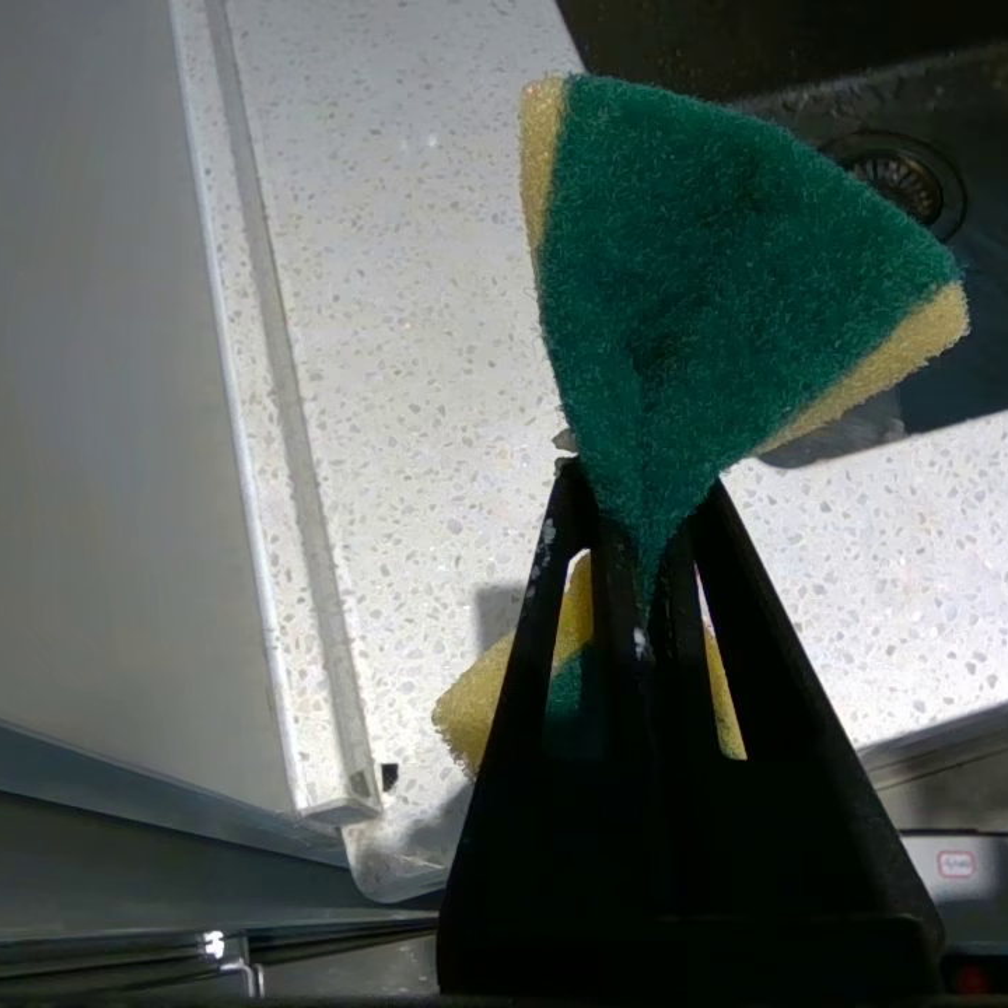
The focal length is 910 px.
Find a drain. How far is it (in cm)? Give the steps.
Position in the image: (892, 163)
Edge pixels: (853, 134), (963, 214)
Size in the image = sqrt((963 - 853)^2 + (214 - 134)^2) = 136 px
Real size ≈ 10.3 cm
Distance from the camera = focal length * real size / size in the image = 910 * 10.3 / 136 = 68.9 cm
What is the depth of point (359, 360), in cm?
36.1
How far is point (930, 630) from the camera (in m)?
0.304
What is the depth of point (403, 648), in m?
0.311
